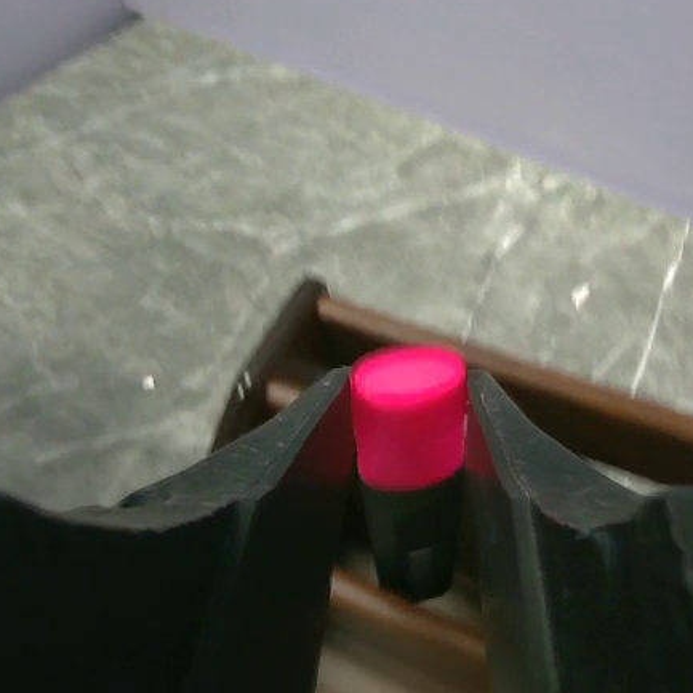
Q1. From the image, estimate how long the pink-black highlighter really is. Give it in cm.
A1. around 6.2 centimeters

Q2. Is it the wooden organiser or the pink-capped marker that's closer to the camera?
A2. the pink-capped marker

Q3. Quick question, how long is the pink-capped marker in cm?
A3. around 6.2 centimeters

Q4. Width across the pink-black highlighter, please. Give it in cm.
A4. around 2.3 centimeters

